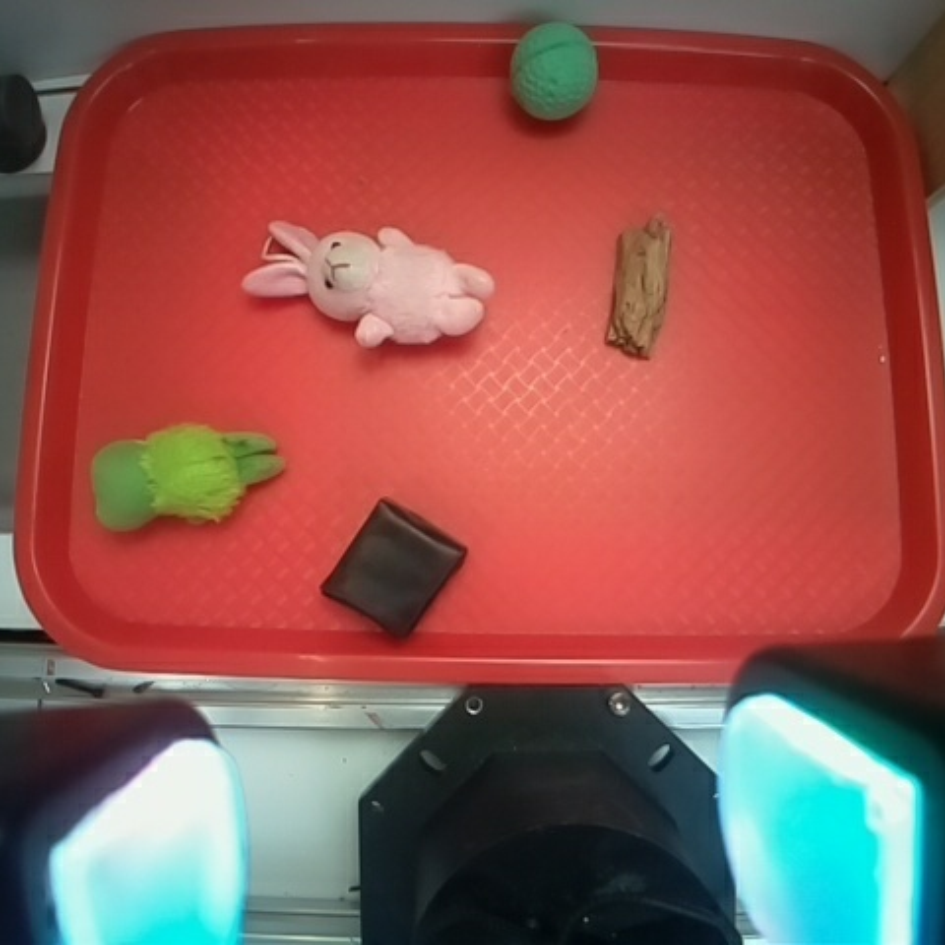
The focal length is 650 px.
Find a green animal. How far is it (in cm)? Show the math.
Location: (193, 471)
Edge pixels: (93, 484), (284, 463)
Apparent span = √((284 - 93)² + (484 - 463)²) = 192 px
Real span ≈ 7.7 cm
Depth = focal length · real span / apparent span = 650 · 7.7 / 192 = 26.1 cm
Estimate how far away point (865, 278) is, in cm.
30.0
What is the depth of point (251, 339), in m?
0.293
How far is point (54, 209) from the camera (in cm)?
29.1
